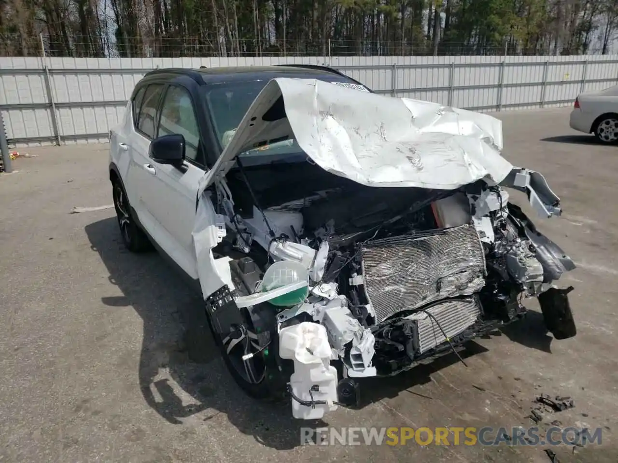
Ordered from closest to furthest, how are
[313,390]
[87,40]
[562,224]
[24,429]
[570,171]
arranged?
[313,390] < [24,429] < [562,224] < [570,171] < [87,40]

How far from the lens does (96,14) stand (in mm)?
23859

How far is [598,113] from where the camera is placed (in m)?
11.6

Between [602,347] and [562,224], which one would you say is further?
[562,224]

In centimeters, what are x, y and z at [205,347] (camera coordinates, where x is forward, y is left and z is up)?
(359, 74, -83)

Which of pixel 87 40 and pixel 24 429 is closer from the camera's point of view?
pixel 24 429

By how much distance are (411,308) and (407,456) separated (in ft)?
2.60

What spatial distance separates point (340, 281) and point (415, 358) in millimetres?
588

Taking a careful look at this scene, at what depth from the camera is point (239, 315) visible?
8.54ft

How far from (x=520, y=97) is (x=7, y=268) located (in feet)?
66.4

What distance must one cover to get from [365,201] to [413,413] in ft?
4.28

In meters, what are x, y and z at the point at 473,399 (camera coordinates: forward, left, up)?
(2.96, -0.97, -0.99)

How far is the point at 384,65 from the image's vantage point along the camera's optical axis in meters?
17.4

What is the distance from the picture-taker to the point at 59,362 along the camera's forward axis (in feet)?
11.4

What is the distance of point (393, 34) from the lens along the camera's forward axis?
37875mm

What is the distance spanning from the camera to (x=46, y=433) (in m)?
2.78

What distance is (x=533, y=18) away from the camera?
1564 inches

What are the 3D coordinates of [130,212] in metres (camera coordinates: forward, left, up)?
(5.05, 1.81, 0.19)

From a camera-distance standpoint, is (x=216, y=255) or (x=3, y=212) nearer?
(x=216, y=255)

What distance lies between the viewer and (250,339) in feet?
8.65

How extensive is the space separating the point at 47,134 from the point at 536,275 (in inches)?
539

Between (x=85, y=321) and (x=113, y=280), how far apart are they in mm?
799

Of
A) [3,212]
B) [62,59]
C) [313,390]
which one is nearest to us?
[313,390]
